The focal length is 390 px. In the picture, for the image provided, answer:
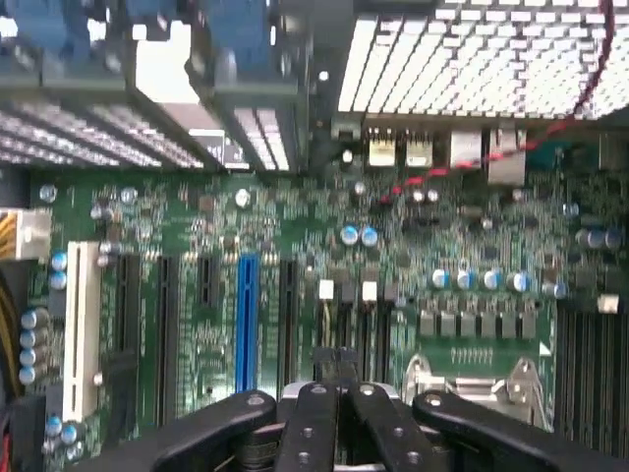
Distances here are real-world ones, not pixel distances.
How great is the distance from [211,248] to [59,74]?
0.384 feet

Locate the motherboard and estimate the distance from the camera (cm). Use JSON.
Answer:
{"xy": [295, 237], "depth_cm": 20.0}

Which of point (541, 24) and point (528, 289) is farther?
point (528, 289)

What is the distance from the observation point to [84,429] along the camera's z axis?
0.647 ft

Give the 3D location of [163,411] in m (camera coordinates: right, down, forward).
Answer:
(-0.076, 0.087, 0.196)

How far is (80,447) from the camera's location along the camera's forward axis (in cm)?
19.7

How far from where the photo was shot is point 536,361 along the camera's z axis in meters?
0.20

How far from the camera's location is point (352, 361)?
0.14 meters

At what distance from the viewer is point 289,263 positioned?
0.19m

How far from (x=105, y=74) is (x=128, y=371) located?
13.9cm

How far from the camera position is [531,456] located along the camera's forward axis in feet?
0.26

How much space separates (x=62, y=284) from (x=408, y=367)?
179 mm

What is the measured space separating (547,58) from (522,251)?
0.379ft

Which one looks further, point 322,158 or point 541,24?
point 322,158

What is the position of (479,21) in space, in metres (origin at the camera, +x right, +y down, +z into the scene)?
(0.040, -0.053, 0.093)

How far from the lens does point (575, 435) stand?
0.20 m

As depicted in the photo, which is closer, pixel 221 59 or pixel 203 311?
pixel 221 59

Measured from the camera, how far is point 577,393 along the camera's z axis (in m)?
0.20
